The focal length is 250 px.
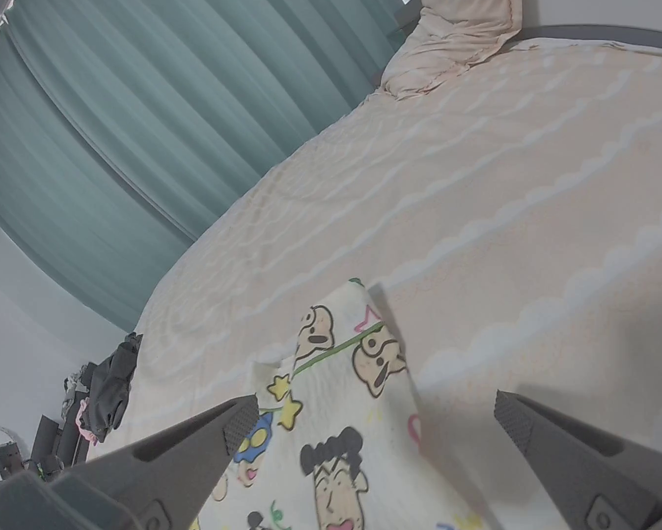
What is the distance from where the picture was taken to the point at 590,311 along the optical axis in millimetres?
82

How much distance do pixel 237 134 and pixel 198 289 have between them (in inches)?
38.69

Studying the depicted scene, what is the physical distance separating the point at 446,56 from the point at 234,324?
2.245 feet

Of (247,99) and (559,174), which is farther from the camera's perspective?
(247,99)

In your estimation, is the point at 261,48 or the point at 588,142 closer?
the point at 588,142

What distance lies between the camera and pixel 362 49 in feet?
3.35

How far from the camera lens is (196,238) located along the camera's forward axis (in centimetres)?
158.5

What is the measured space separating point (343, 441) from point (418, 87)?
0.65m

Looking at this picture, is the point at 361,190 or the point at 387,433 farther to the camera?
the point at 361,190

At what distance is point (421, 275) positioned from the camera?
0.545 ft

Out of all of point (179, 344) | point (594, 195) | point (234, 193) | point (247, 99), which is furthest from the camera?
point (234, 193)

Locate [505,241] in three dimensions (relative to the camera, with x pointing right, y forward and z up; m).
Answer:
(0.110, 0.139, 0.016)

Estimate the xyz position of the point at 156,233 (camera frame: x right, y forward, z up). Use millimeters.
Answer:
(-1162, 1534, 212)

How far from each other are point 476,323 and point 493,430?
56mm

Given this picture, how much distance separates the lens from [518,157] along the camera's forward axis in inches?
6.91

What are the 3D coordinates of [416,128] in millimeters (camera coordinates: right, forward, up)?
(124, 344, 209)

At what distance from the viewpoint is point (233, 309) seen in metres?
0.35

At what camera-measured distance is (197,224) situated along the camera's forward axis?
152.5 centimetres

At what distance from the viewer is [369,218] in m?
0.26

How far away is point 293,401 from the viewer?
15.4 centimetres

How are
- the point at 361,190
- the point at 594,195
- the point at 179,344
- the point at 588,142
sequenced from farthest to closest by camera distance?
the point at 179,344 → the point at 361,190 → the point at 588,142 → the point at 594,195

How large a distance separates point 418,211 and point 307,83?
47.66 inches

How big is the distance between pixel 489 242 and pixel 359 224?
14.1cm
